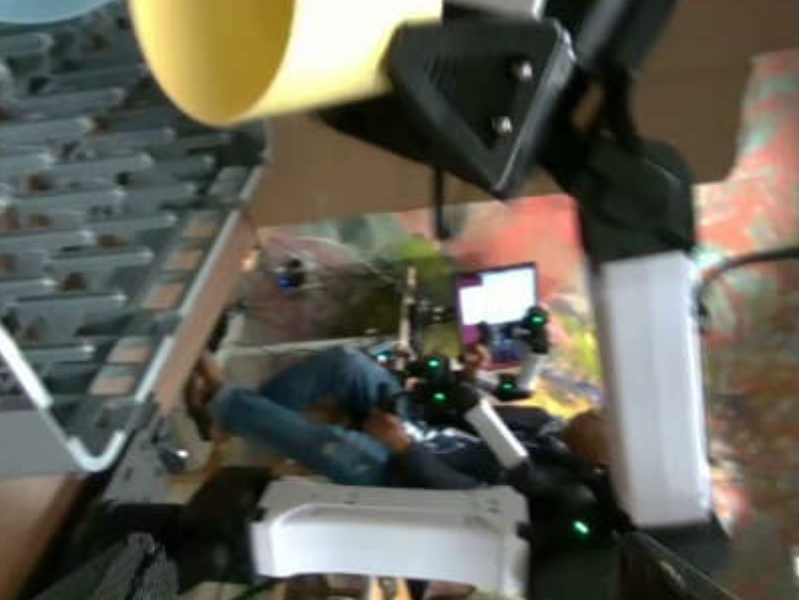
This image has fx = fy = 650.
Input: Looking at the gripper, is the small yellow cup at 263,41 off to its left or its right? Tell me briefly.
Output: Left for the small yellow cup at 263,41.
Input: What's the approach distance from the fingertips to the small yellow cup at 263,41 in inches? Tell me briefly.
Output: 6.1 inches ahead.
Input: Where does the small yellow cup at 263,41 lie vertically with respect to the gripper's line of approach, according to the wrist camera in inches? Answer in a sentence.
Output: Shift 2.6 inches up to line up.
